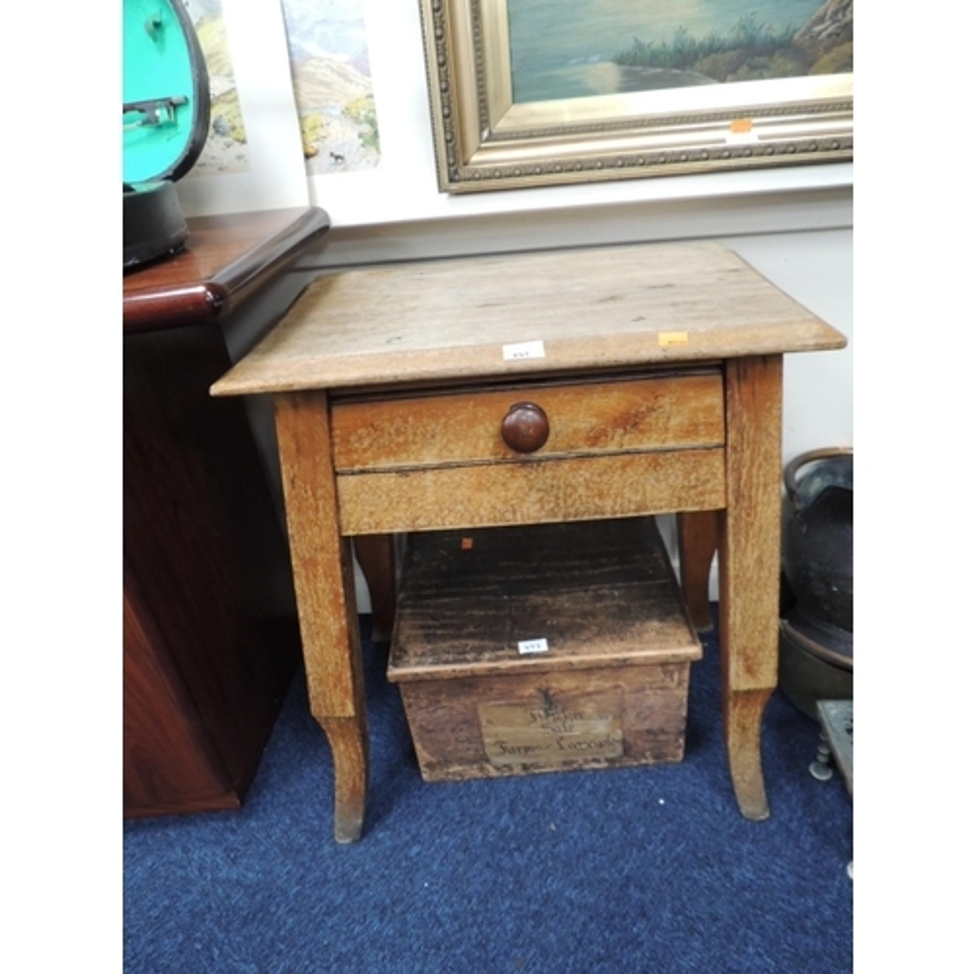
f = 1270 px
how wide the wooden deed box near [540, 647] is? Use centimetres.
37.2 cm
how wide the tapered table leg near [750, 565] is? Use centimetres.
5.9 cm
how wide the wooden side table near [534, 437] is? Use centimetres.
59.6 cm
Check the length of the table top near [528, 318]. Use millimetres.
It measures roughly 655 mm.
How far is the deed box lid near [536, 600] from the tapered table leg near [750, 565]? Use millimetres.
308 mm or so.
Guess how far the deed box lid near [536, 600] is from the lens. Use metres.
1.581 m or so.
